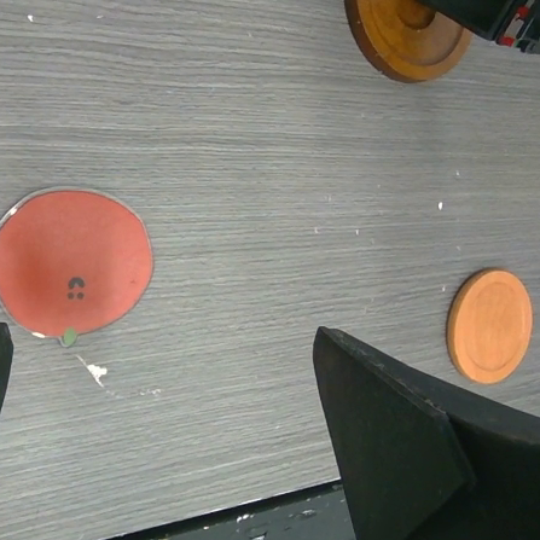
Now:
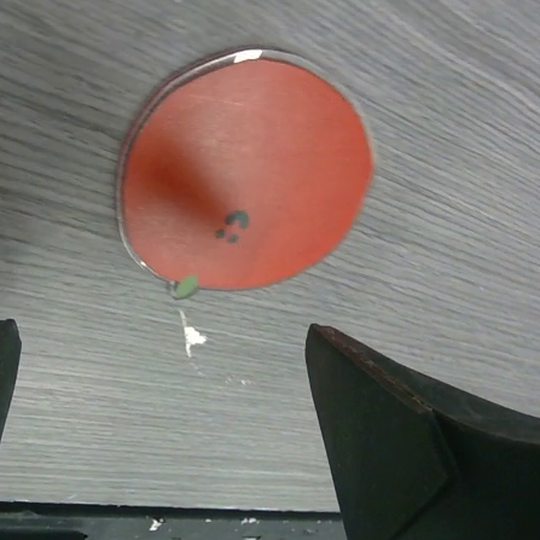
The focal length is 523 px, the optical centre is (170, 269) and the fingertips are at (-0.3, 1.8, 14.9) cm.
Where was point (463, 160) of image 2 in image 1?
[198, 193]
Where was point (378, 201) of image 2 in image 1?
[161, 237]
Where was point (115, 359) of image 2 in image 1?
[52, 406]
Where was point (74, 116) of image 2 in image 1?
out of view
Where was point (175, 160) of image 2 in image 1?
[20, 265]
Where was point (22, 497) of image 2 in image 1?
out of view
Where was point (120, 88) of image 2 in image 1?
out of view
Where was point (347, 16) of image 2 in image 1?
[72, 157]
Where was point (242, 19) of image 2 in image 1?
[17, 184]
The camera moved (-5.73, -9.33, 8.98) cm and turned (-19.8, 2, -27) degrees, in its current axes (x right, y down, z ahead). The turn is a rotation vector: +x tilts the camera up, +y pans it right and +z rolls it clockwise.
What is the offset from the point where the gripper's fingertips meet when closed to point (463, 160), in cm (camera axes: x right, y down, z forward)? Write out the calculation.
Match in image 1: (198, 193)
Lens distortion: small
Without the rotation = (198, 193) rotated by (19.8, -2, 27) degrees = (263, 18)
Parallax in x = 263 - 463 = -200 px
Pixels from centre = 263 - 170 = 93 px
Depth = (focal length * move right - pixels from centre * move ahead) / parallax = (523 * (-5.73) - 93 * 8.98) / (-200) = (-2996.79 - 835.14) / (-200) = -3831.93 / (-200) = 19.2 cm
Right of the camera = (x - centre x) * depth / focal length = (463 - 170) * 19.2 / 523 = 10.8 cm
Down from the camera = (y - centre y) * depth / focal length = (160 - 269) * 19.2 / 523 = -4.0 cm
From the fingertips = (right, down, depth) - fingertips = (10.8, -4.0, 19.2) - (-0.3, 1.8, 14.9) = (11.1, -5.8, 4.3) cm
Would closing now pinch that exact spot? no
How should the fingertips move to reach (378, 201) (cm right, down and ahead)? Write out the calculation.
Match in image 1: (161, 237)
Lens distortion: small
Without the rotation = (161, 237) rotated by (19.8, -2, 27) degrees = (203, 46)
Parallax in x = 203 - 378 = -175 px
Pixels from centre = 203 - 170 = 33 px
Depth = (focal length * move right - pixels from centre * move ahead) / parallax = (523 * (-5.73) - 33 * 8.98) / (-175) = (-2996.79 - 296.34) / (-175) = -3293.13 / (-175) = 18.8 cm
Right of the camera = (x - centre x) * depth / focal length = (378 - 170) * 18.8 / 523 = 7.5 cm
Down from the camera = (y - centre y) * depth / focal length = (201 - 269) * 18.8 / 523 = -2.4 cm
From the fingertips = (right, down, depth) - fingertips = (7.5, -2.4, 18.8) - (-0.3, 1.8, 14.9) = (7.8, -4.2, 3.9) cm
Would closing now pinch that exact spot? no
